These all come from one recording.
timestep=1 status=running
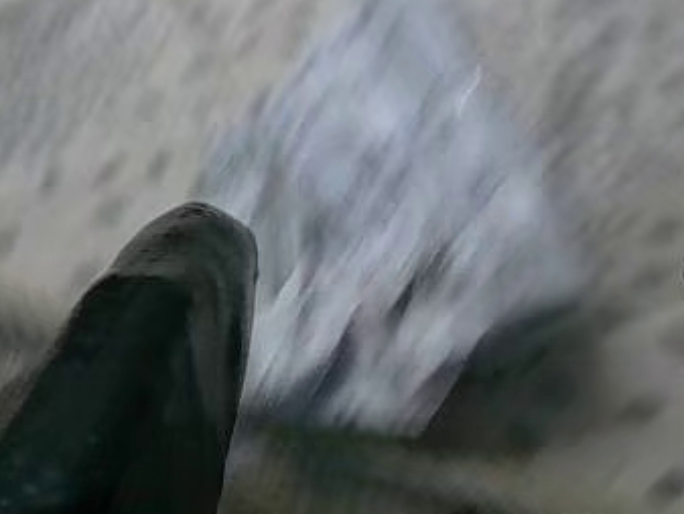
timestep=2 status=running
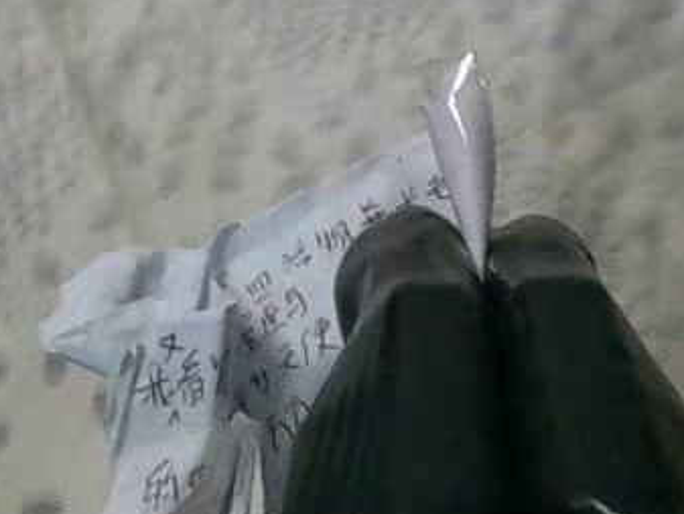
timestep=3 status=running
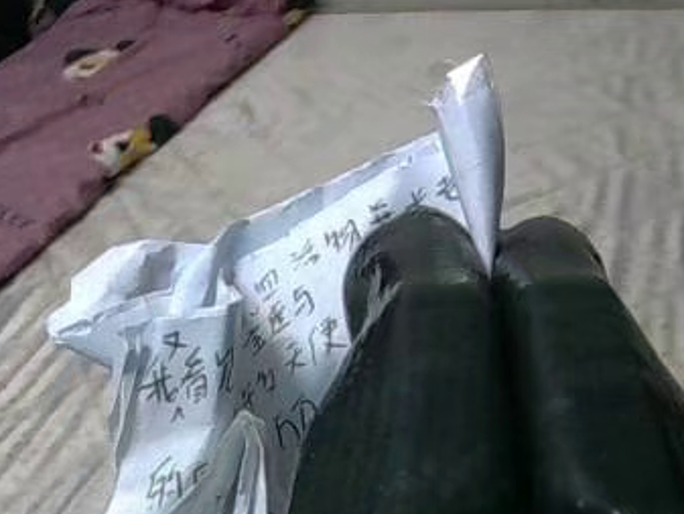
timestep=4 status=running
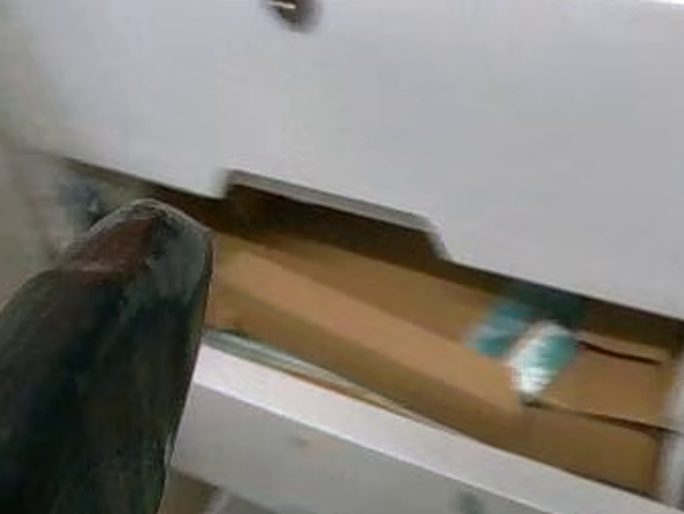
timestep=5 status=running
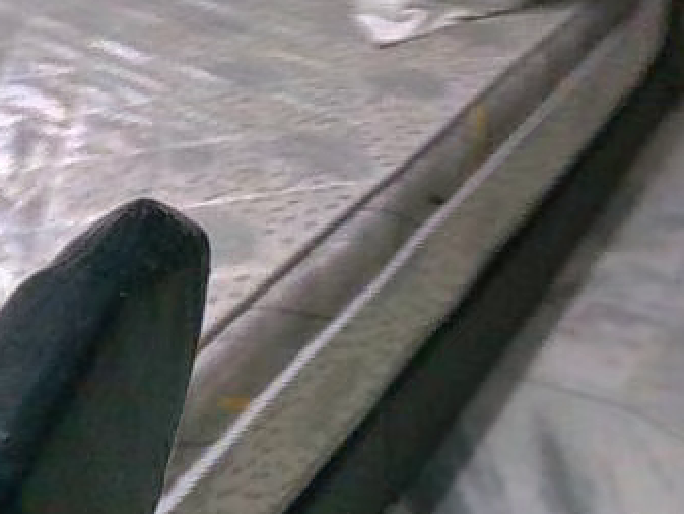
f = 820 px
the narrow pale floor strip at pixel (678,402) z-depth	98.4 centimetres
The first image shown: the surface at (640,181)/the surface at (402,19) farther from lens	The surface at (640,181)
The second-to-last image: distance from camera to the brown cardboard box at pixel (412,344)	47.6 centimetres
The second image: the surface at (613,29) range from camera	21.7 centimetres
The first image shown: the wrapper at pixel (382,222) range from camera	15.5 centimetres
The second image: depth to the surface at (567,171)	18.9 centimetres
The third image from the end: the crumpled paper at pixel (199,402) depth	13.0 centimetres
